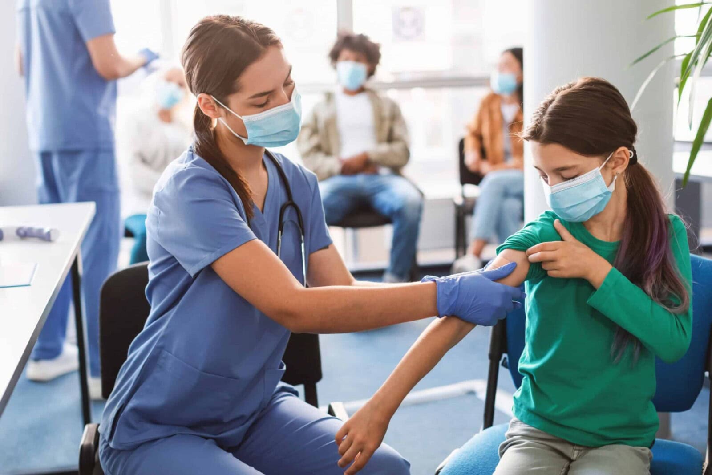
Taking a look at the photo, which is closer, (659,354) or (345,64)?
(659,354)

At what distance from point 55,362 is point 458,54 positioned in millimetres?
2798

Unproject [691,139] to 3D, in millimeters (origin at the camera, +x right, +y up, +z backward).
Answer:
(1301, 380, -2916)

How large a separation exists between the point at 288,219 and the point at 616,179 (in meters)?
0.59

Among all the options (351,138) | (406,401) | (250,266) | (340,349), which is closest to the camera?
(250,266)

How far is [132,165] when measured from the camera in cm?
345

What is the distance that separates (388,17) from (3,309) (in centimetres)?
341

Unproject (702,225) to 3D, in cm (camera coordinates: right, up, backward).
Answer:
(217, 8, -470)

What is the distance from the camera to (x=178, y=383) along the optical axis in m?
1.19

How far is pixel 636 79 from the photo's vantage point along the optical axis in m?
1.83

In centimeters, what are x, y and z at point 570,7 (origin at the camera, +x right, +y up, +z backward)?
(52, 55, -181)

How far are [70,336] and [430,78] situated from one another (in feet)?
7.86

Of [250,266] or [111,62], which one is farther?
[111,62]

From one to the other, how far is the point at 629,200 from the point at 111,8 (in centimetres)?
210

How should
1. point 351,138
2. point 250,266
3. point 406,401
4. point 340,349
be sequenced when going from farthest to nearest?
point 351,138 > point 340,349 > point 406,401 > point 250,266

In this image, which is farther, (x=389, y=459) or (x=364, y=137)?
(x=364, y=137)

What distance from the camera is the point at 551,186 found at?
1300 millimetres

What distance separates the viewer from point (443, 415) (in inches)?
101

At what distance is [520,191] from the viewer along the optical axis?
12.6ft

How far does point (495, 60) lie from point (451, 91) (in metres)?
0.32

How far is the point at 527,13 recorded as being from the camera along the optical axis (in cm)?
192

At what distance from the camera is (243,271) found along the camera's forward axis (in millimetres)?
1159

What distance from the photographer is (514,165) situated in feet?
13.1
